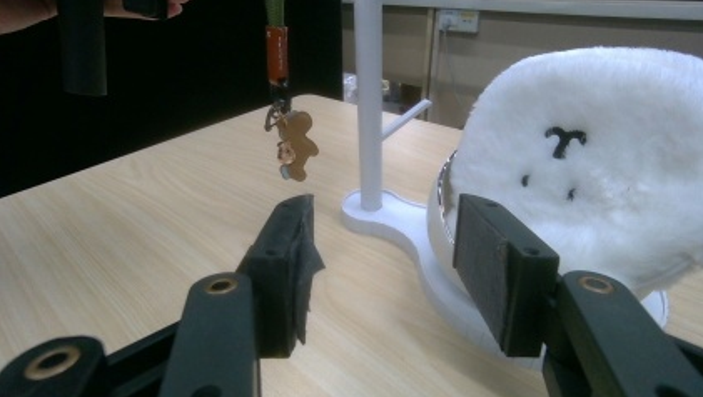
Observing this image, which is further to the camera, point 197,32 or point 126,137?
point 197,32

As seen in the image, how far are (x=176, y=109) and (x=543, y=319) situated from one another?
1.206 metres

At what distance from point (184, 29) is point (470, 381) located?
1.171 m

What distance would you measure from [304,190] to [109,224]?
191 mm

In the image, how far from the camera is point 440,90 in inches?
63.06

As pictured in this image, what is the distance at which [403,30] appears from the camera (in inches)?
62.07

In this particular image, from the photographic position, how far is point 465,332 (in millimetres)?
234

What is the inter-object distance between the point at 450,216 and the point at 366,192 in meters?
0.105

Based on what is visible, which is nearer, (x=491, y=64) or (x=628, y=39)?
(x=628, y=39)

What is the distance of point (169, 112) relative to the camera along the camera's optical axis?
1.080m

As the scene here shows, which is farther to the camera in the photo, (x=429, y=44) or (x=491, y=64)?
(x=429, y=44)

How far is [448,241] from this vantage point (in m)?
0.210

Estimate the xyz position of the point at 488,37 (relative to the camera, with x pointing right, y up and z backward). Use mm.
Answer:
(522, 615, -1377)

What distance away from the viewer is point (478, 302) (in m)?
0.088

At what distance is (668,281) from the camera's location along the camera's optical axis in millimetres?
146

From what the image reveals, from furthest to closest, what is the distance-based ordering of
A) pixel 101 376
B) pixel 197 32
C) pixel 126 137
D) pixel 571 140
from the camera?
pixel 197 32
pixel 126 137
pixel 571 140
pixel 101 376

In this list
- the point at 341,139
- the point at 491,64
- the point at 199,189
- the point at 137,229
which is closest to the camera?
the point at 137,229

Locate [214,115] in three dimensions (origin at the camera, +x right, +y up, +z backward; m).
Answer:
(-0.457, 0.276, -1.209)

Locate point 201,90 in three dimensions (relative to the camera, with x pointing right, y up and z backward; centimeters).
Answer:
(-47.6, 34.1, -114.6)

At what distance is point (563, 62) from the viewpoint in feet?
0.616

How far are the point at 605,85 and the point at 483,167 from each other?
74 millimetres

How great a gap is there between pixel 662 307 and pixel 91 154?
1149 millimetres

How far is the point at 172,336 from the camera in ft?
0.210
